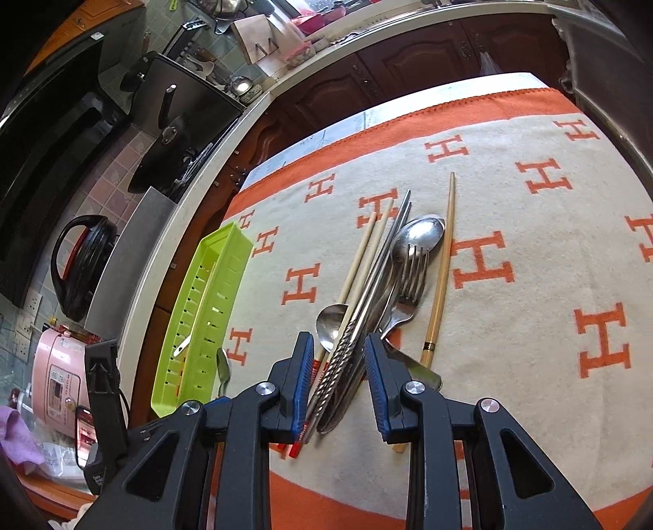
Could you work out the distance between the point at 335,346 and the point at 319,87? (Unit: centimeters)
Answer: About 88.3 centimetres.
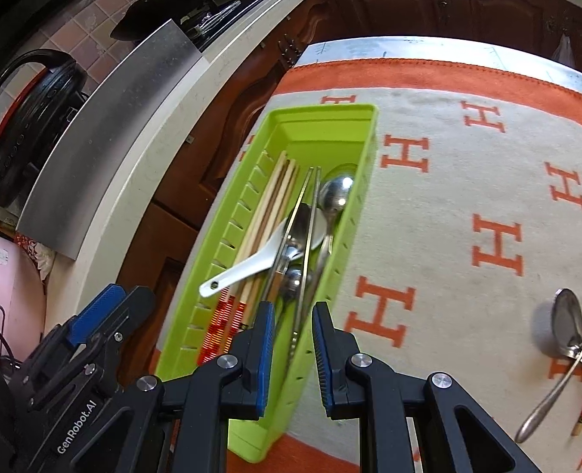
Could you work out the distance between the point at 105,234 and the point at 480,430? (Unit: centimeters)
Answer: About 30.4 centimetres.
